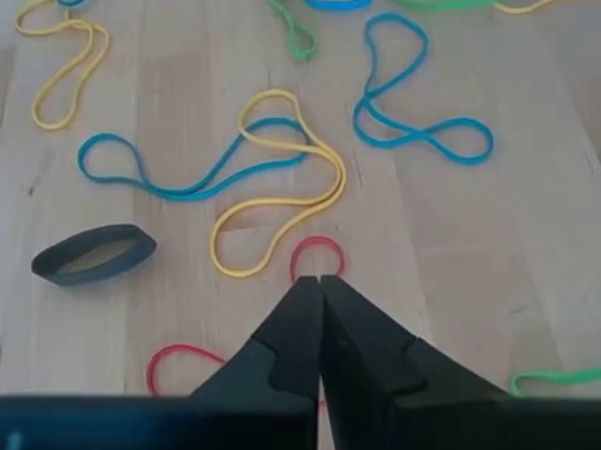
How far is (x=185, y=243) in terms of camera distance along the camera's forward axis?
246 mm

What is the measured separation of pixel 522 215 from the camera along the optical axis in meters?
0.23

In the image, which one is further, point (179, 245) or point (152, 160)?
point (152, 160)

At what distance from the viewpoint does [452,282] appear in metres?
0.22

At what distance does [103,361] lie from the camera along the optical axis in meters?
0.23

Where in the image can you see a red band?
(312, 258)

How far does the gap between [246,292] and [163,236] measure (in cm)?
5.6

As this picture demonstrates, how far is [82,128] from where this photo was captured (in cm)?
28.8

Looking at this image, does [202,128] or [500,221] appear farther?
[202,128]

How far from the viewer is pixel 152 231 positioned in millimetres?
251

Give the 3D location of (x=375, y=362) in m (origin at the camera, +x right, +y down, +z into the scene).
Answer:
(0.010, 0.019, 0.069)

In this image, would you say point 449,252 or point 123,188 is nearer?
point 449,252

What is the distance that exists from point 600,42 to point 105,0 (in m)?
0.31

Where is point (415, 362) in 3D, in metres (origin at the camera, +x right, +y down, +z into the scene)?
(0.016, 0.019, 0.069)

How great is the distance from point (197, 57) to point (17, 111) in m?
0.12

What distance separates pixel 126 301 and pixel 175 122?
0.11 meters

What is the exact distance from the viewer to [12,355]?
231mm

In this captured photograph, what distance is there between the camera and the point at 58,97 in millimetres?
302
